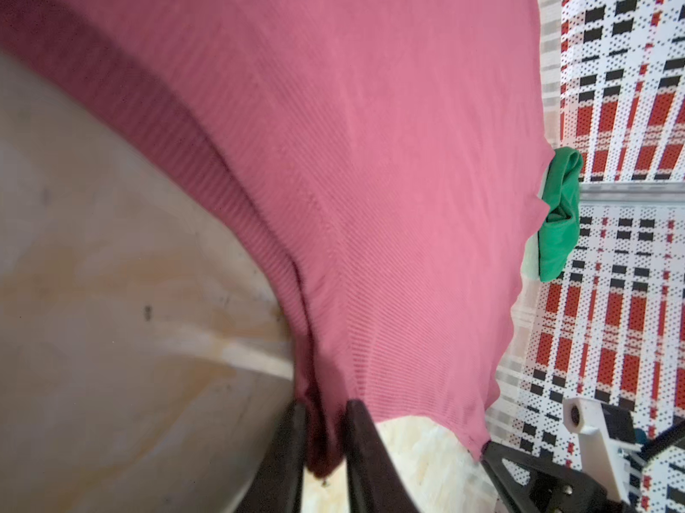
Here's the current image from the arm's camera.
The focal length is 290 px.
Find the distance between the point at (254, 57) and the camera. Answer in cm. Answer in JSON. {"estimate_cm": 6.4}
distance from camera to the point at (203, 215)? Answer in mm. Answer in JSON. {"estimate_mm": 63}
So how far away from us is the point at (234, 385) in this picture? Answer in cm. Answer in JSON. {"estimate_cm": 7.7}
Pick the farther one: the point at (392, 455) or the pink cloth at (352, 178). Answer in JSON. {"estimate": "point at (392, 455)"}
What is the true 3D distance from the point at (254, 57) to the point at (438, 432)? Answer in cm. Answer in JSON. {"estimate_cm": 24.7}
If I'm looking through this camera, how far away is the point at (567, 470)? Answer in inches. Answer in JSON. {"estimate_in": 10.7}
